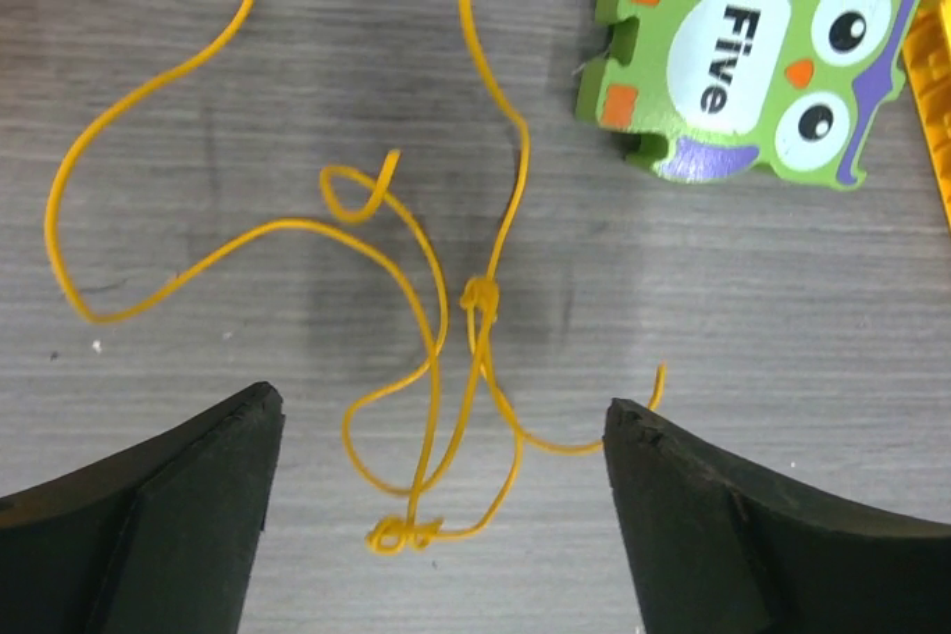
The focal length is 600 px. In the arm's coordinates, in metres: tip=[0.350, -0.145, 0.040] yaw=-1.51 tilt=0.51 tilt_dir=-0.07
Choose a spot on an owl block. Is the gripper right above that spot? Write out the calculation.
Owl block: at (750, 82)
Spot straight below the gripper: (435, 365)
Error right in the image ≈ 0.070 m
Error up in the image ≈ 0.076 m
Image right, in the arm's axes = (cos(yaw), sin(yaw)) = (cos(-1.51), sin(-1.51)) = (0.061, -0.998)
Image up, in the arm's axes = (-sin(yaw), cos(yaw)) = (0.998, 0.061)
Move = error right × image right + error up × image up = 0.070 × (0.061, -0.998) + 0.076 × (0.998, 0.061) = (0.080, -0.065) m
Goal = tip + move = (0.350, -0.145) + (0.080, -0.065) = (0.430, -0.210) m
Distance to move = √(0.080² + (-0.065)²) = 0.103 m
Lined up (within 0.02 m)? 0.103 ≥ 0.02, so no
